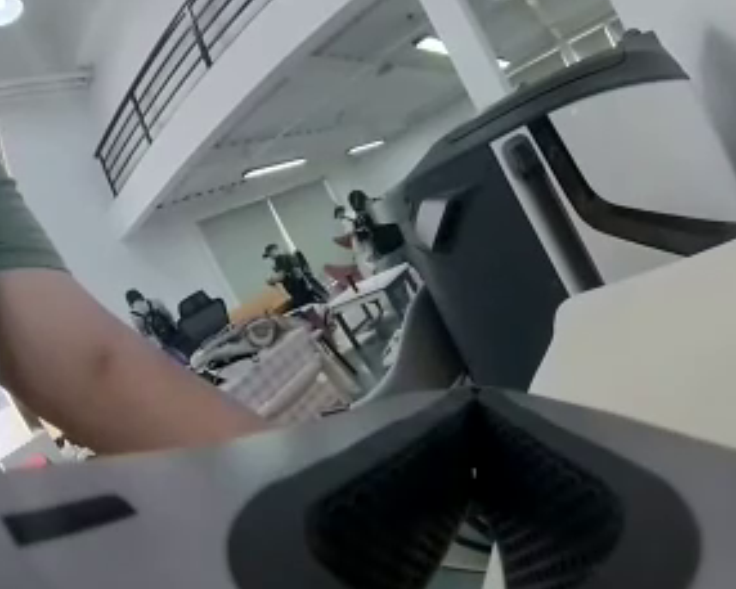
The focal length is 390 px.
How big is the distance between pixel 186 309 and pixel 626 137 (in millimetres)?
4032

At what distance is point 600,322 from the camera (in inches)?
15.91

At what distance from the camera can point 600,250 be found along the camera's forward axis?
0.564 metres

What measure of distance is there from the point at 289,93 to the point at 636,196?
411.0cm

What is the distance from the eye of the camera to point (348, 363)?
12.058 feet

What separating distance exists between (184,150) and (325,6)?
7.376 ft

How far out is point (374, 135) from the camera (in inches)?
198.61

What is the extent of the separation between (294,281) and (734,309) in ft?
18.011

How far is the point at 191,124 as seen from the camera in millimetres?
3625

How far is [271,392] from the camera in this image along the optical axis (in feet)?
6.210

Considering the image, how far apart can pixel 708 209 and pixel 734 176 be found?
87mm

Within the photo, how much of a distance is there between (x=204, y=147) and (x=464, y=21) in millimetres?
2933

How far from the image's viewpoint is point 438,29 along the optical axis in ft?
6.531

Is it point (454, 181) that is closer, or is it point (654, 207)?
point (654, 207)

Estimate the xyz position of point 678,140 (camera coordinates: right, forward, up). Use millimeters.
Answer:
(483, 450, 227)

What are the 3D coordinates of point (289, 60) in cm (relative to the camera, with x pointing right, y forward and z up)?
(-70.9, 278.2, 179.7)

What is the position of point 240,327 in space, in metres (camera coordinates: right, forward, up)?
(-0.673, 2.148, -0.186)

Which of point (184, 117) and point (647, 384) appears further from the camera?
point (184, 117)

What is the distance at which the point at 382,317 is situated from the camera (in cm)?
381.7

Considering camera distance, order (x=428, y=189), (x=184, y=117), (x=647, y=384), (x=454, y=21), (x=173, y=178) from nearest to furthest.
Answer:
1. (x=647, y=384)
2. (x=428, y=189)
3. (x=454, y=21)
4. (x=184, y=117)
5. (x=173, y=178)

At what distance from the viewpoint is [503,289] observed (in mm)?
703

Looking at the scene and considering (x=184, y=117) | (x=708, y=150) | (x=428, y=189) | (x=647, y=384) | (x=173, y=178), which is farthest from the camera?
(x=173, y=178)
